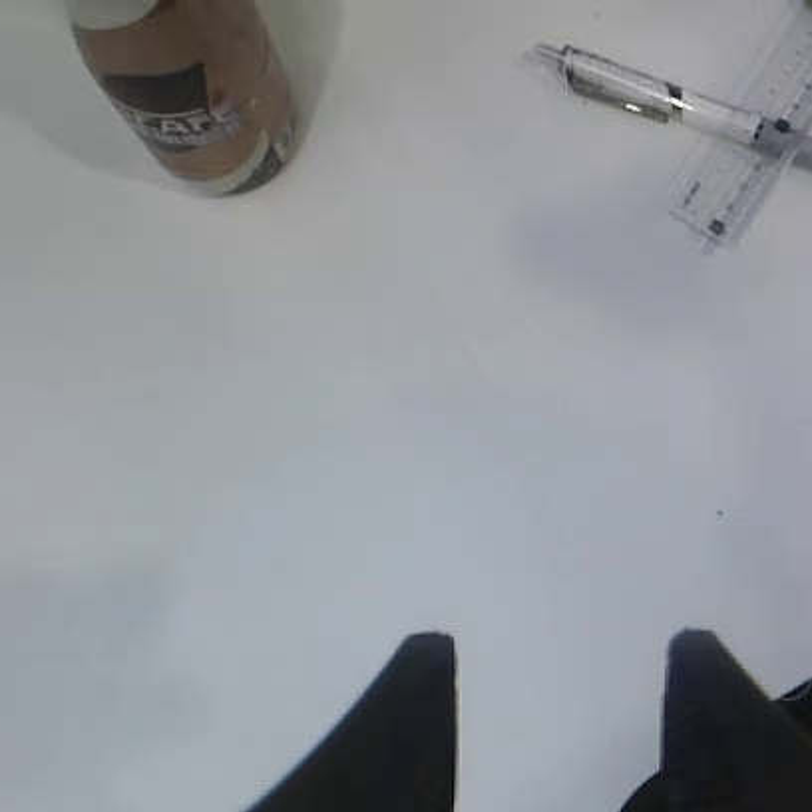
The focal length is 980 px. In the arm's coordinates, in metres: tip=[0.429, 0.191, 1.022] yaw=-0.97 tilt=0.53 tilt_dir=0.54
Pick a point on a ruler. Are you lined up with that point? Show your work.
Ruler: pixel (729, 180)
Where the gripper would land: (525, 633)
Offset right in the image: about 0.080 m
Offset up in the image: about 0.180 m
Image right, in the arm's axes = (cos(yaw), sin(yaw)) = (cos(-0.97), sin(-0.97)) = (0.565, -0.825)
Image up, in the arm's axes = (-sin(yaw), cos(yaw)) = (0.825, 0.565)
Move = offset right * image right + offset up * image up = 0.080 * (0.565, -0.825) + 0.180 * (0.825, 0.565) = (0.194, 0.036) m
New position = tip + move = (0.429, 0.191) + (0.194, 0.036) = (0.623, 0.227) m
Length of the move = sqrt(0.194^2 + 0.036^2) = 0.197 m
Lined up (within 0.02 m)? 0.197 >= 0.02, so no
